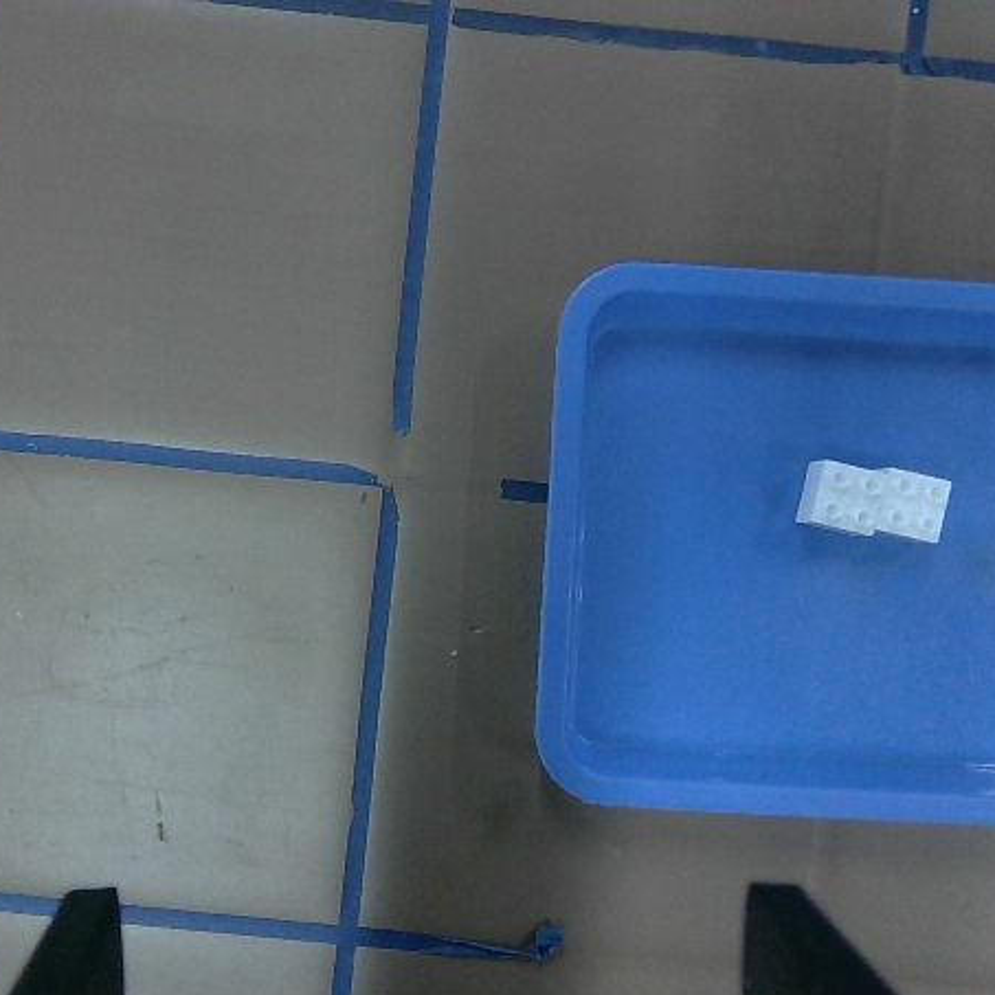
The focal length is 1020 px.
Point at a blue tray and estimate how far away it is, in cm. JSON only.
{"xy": [745, 660], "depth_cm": 52.5}
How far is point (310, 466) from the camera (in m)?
0.525
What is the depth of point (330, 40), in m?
0.523
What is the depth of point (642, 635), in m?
0.525
